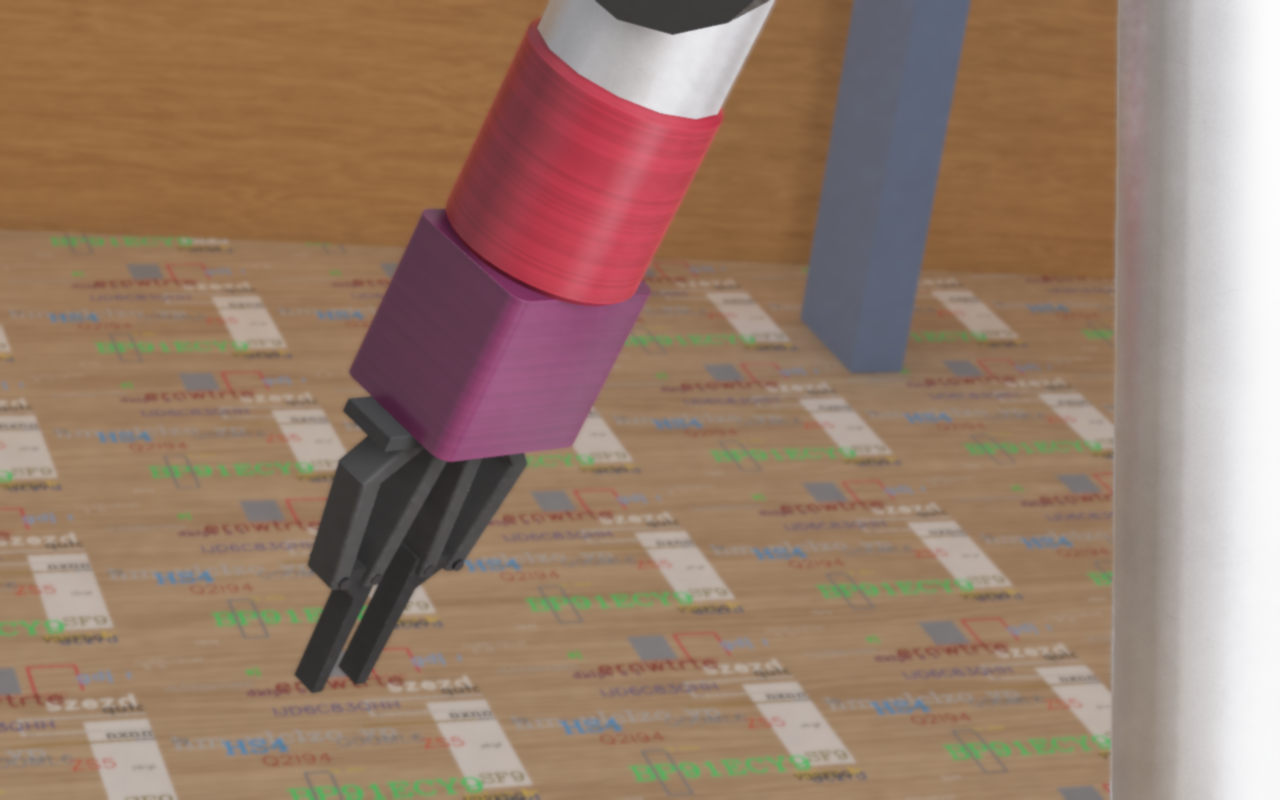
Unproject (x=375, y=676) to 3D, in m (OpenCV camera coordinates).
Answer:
(-0.281, 0.294, 3.203)

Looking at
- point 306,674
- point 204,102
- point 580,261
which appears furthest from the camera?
point 204,102

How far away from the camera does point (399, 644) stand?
327.4 centimetres

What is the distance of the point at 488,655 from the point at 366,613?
2.23m

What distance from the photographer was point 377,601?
1.06m

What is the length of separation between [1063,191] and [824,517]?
1.03 meters

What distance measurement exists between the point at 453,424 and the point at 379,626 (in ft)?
0.38

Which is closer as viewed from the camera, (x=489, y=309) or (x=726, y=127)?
(x=489, y=309)

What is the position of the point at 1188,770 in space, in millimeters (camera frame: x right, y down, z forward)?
(163, 110, 896)

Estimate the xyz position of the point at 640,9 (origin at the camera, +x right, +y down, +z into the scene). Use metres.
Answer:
(0.000, -0.117, 0.905)

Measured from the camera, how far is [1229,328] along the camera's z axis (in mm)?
848

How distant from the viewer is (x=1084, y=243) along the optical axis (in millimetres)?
4576

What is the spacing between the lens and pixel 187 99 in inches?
164.28

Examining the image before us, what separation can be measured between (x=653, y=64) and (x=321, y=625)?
24.5 cm

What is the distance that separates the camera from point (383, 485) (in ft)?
3.34

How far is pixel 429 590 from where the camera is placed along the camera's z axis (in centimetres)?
339.6

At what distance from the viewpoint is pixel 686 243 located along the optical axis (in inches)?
174.46

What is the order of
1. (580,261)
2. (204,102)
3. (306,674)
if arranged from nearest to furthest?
(580,261)
(306,674)
(204,102)

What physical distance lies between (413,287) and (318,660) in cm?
14.9

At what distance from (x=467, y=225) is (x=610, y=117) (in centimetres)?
6.4

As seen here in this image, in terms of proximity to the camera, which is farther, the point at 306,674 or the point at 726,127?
the point at 726,127

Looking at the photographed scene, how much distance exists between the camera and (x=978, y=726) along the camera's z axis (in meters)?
3.28

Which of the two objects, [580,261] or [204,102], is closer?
[580,261]
